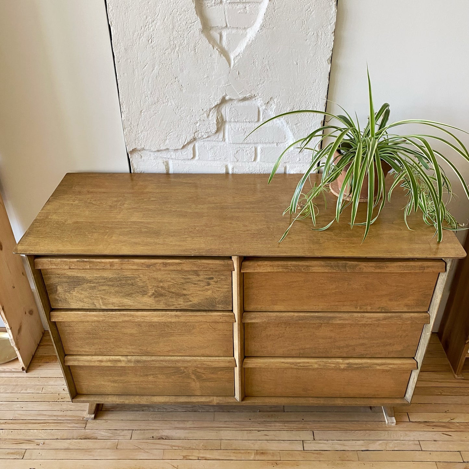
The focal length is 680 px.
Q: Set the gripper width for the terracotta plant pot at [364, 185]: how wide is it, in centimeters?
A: I'd put it at 16.1 centimeters.
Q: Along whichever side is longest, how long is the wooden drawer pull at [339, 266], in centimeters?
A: About 56.5 centimeters, I think.
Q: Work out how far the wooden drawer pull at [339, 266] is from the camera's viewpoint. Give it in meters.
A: Estimated at 1.888 meters.
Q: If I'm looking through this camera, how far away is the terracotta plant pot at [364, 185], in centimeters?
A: I'd say 202.0 centimeters.
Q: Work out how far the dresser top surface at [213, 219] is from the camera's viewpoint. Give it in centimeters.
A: Somewhere near 199.0 centimeters.
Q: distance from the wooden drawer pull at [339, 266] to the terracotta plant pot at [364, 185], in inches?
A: Around 11.1 inches.
